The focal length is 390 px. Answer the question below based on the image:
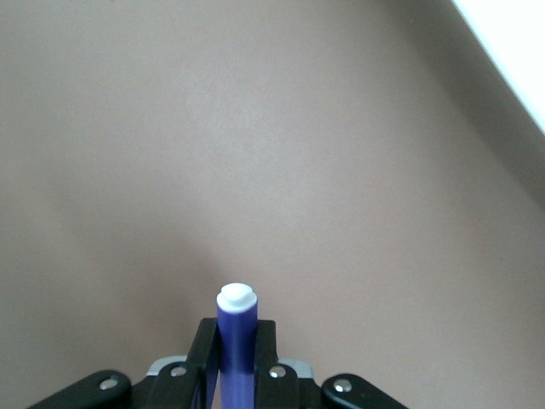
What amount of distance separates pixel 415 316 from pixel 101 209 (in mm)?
338

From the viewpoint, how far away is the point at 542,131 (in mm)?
425

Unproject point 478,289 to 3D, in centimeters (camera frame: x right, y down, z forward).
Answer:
(22.0, 9.1, 42.0)

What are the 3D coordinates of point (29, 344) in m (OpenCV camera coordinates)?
(-0.234, 0.135, 0.366)

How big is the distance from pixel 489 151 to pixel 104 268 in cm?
41.5

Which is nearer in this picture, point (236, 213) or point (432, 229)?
point (236, 213)

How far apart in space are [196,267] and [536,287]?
1.199 ft

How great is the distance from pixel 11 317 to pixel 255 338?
331mm

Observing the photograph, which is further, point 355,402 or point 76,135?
point 76,135

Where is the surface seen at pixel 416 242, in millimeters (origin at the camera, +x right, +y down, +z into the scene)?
(150, 40, 410)

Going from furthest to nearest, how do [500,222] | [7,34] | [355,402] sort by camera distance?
[500,222]
[7,34]
[355,402]

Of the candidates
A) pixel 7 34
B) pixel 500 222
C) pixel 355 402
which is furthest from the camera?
pixel 500 222

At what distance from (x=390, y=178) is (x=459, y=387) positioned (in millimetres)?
236

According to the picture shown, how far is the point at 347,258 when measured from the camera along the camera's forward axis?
15.81 inches

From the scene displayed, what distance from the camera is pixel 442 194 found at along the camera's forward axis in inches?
16.21

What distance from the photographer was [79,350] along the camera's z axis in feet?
1.22

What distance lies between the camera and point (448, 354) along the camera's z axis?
1.371ft

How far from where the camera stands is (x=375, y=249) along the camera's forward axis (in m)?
0.41

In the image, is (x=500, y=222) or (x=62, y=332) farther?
(x=500, y=222)

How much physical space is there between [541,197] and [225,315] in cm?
41.9

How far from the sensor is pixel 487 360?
1.389ft

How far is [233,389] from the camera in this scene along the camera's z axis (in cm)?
15.4

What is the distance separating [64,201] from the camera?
36.6 centimetres
